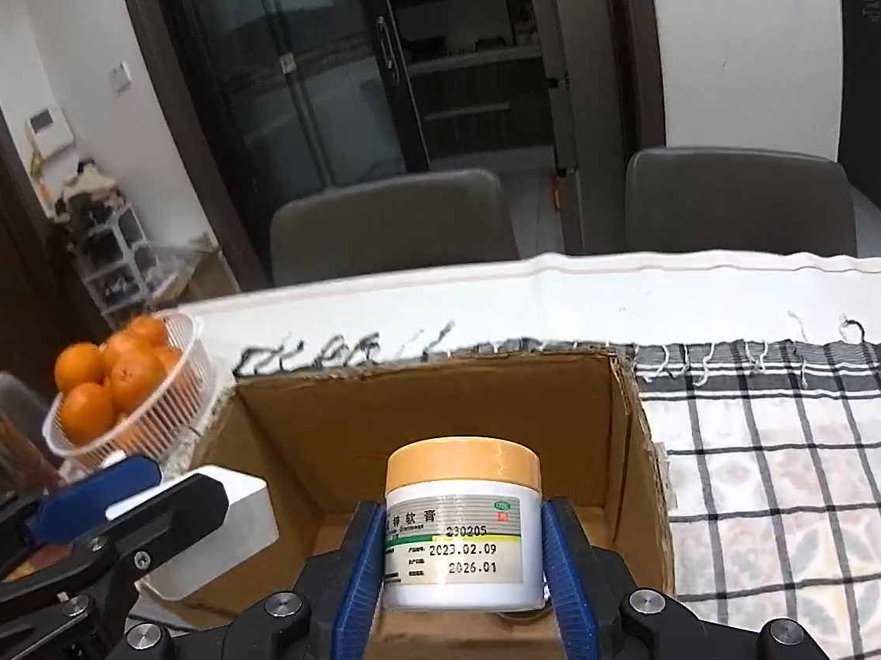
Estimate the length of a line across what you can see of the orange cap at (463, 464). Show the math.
Actual size ~ 3.7 cm
Opposite edges: (388, 464), (538, 464)
Apparent size = 538 - 388 = 150 px
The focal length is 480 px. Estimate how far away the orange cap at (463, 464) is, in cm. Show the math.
Distance from the camera = focal length * actual size / apparent size = 480 * 3.7 / 150 = 11.8 cm
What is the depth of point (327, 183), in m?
1.512
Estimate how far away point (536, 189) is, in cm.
253.9
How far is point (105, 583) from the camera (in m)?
0.081
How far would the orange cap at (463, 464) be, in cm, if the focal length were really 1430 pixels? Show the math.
Distance from the camera = focal length * actual size / apparent size = 1430 * 3.7 / 150 = 35.3 cm
